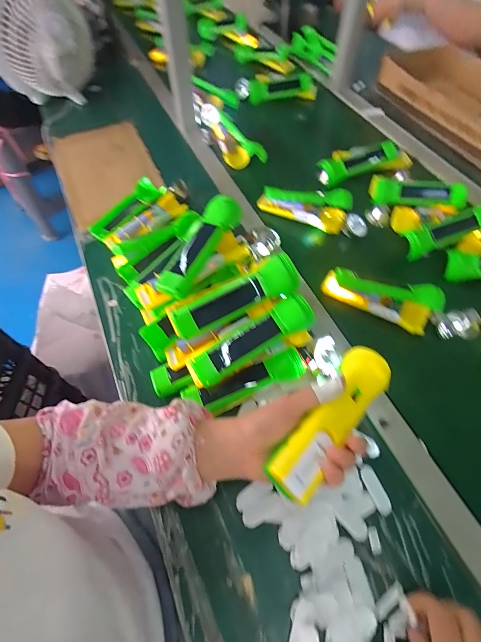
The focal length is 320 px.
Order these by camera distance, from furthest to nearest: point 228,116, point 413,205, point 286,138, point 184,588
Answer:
1. point 286,138
2. point 228,116
3. point 413,205
4. point 184,588

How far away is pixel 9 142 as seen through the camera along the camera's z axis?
4.151 ft

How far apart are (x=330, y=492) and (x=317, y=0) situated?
4.551 ft

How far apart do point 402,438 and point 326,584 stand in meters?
0.193

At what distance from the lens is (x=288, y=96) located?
0.845 meters

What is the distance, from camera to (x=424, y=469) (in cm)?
40.2

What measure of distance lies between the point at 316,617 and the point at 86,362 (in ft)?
3.023

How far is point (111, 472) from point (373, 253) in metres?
0.571

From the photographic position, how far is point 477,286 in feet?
1.815

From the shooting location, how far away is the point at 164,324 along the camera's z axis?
43.6cm

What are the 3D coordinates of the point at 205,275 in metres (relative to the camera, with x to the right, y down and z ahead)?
(-0.048, -0.062, 0.429)

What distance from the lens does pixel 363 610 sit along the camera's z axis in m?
0.322

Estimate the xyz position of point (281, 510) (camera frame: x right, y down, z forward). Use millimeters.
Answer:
(47, 222, 370)

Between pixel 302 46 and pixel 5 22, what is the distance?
0.744 meters

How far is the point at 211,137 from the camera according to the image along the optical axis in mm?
709

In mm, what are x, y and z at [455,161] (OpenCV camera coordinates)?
(487, -362, 719)

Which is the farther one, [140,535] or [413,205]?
[413,205]

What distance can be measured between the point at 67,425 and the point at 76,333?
0.669m

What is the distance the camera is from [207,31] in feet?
3.675

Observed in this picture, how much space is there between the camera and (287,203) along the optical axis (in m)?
0.612

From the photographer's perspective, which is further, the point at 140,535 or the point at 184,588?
the point at 140,535

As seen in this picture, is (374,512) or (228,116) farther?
(228,116)

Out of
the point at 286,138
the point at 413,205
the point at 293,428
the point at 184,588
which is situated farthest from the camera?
the point at 286,138
